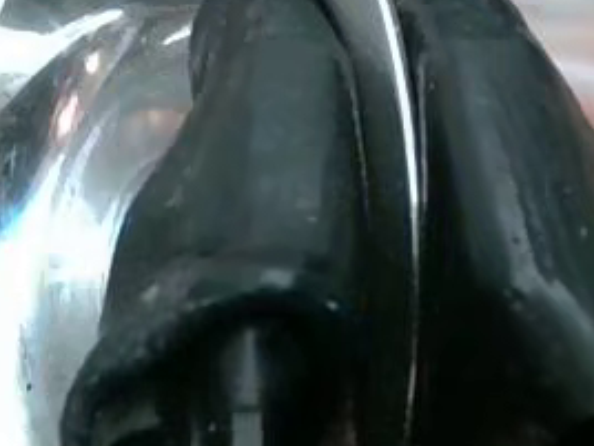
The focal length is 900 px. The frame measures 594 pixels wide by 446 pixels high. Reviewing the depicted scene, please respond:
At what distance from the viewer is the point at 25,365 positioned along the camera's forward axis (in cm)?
15.8

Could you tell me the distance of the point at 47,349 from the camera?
157mm

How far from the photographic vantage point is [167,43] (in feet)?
0.469

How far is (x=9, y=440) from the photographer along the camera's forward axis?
0.157 m

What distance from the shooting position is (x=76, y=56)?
0.502 feet

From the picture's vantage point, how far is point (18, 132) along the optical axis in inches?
6.29

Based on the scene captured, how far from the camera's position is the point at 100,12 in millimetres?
149

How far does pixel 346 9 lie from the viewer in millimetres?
72

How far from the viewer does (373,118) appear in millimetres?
69
